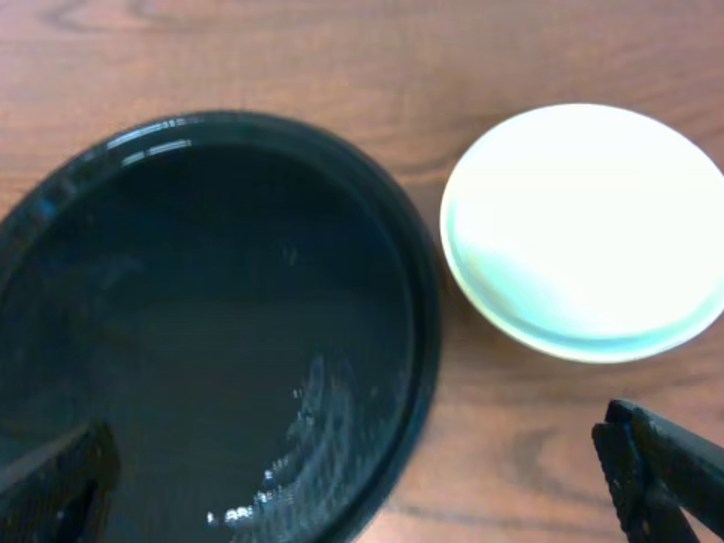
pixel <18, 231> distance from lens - 37.8 centimetres
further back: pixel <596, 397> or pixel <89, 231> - Pixel <89, 231>
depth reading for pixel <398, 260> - 35.2 centimetres
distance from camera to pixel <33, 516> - 7.4 centimetres
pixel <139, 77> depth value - 44.9 centimetres
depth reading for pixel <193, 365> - 33.7 centimetres
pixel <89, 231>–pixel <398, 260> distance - 24.9 centimetres
